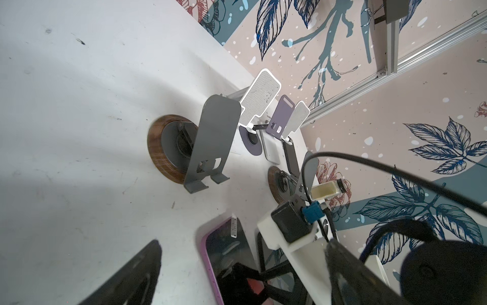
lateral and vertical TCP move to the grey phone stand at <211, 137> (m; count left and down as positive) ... [0.04, -0.01]
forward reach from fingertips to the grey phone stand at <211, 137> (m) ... 0.12
